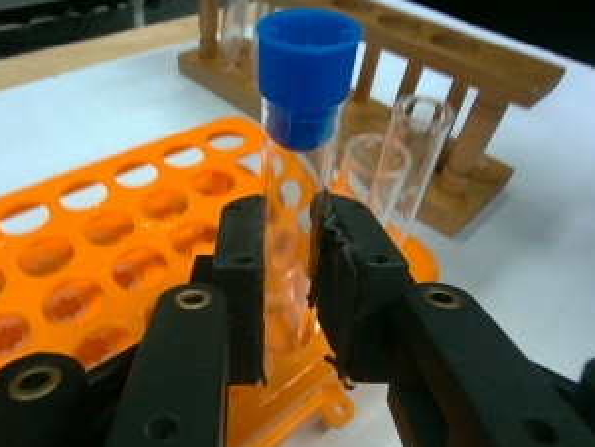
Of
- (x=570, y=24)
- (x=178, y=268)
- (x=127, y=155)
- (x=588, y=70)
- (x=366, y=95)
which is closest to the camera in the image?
(x=178, y=268)

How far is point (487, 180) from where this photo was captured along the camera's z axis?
0.825 ft

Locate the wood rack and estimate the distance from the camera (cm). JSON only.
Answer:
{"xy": [459, 56], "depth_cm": 19.4}

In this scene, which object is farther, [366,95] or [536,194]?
[366,95]

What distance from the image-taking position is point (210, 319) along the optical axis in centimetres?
6.5

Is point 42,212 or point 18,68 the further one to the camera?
point 18,68

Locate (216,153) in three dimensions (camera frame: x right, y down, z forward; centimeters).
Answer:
(-3.6, -3.1, 18.3)

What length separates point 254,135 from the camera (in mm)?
197

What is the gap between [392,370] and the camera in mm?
81

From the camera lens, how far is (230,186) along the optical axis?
0.570ft

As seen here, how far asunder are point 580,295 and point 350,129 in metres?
0.15

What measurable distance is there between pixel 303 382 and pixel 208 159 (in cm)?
10.9

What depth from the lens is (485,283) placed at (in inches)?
8.50

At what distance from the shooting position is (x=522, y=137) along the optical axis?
1.045 ft

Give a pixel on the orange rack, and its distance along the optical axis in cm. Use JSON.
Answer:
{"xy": [30, 277], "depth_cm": 12.5}

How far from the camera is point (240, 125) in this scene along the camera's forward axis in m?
0.20

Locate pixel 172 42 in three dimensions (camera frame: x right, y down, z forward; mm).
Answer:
(-125, -181, 414)

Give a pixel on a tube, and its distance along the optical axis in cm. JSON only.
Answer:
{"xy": [297, 178], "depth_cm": 6.8}

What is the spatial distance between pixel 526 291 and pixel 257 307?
179 millimetres

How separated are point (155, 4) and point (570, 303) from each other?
7.677 ft
